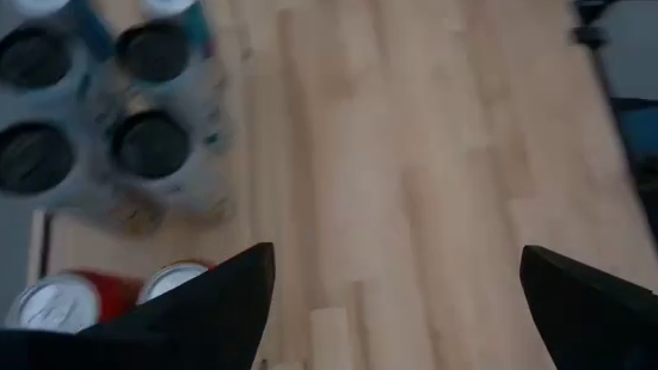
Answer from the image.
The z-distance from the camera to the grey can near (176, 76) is 28.7cm.
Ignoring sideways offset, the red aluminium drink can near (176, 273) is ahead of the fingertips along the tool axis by 14.4cm.
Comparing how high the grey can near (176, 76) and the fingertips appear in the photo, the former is higher.
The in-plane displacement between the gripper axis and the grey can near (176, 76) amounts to 15.9cm left and 4.3cm up.
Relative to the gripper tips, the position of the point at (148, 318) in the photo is lower.
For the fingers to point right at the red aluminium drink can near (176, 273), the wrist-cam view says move down.
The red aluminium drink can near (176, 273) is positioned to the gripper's left.
